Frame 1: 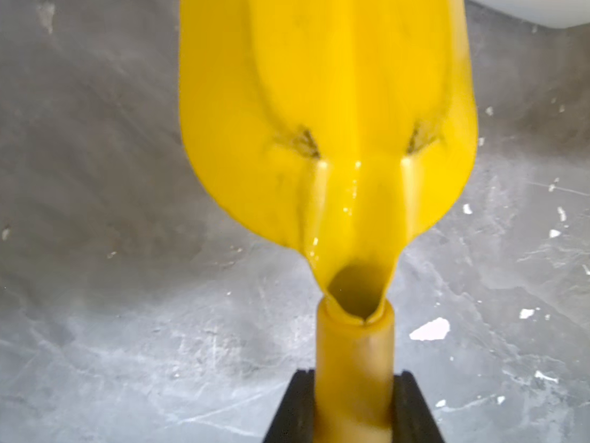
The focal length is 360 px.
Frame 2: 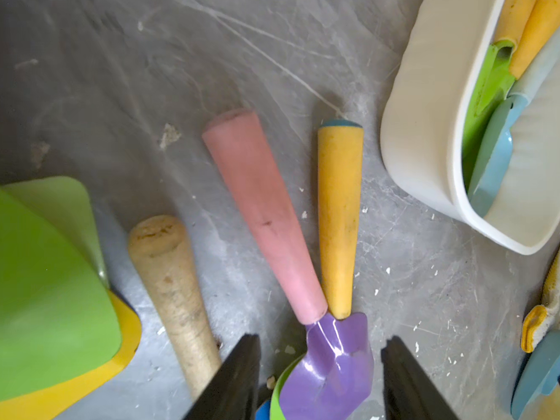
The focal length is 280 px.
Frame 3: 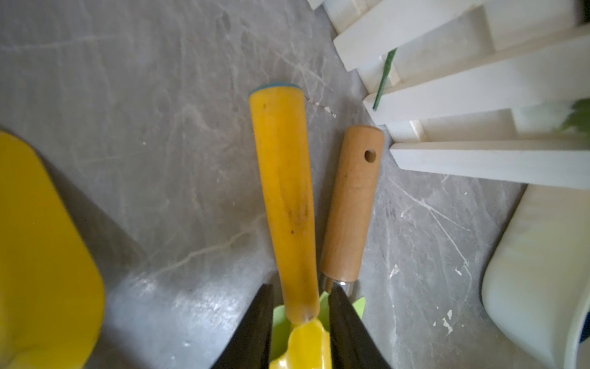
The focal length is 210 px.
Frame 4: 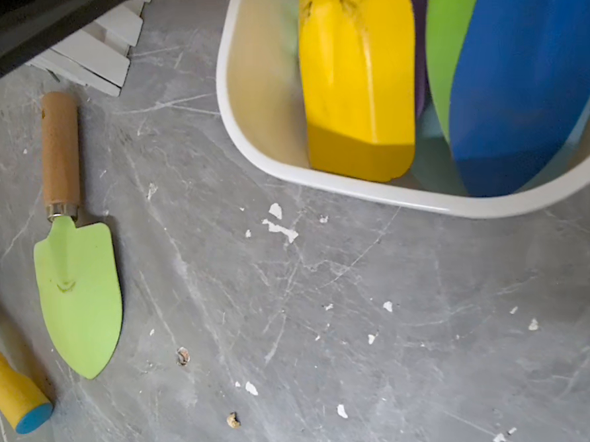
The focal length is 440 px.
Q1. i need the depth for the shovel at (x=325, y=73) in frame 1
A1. approx. 64 millimeters

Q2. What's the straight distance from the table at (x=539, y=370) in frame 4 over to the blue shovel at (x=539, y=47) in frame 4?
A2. approx. 124 millimeters

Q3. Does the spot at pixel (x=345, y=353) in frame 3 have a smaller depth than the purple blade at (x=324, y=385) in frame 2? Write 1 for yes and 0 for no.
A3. 1

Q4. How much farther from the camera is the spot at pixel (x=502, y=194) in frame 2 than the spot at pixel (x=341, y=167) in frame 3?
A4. 101 millimeters

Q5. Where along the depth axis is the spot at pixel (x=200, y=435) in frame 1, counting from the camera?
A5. approx. 171 millimeters

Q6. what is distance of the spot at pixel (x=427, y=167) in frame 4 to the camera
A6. approx. 201 millimeters

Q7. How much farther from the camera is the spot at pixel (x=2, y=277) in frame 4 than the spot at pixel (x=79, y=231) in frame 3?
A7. 270 millimeters

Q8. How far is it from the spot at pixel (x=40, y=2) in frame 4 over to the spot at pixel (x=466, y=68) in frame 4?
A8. approx. 140 millimeters

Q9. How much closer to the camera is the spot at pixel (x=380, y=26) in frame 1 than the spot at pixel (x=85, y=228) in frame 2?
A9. 53 millimeters

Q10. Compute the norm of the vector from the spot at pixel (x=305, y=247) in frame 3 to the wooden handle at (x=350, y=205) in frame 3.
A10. approx. 34 millimeters

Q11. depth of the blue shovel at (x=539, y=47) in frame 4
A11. approx. 173 millimeters

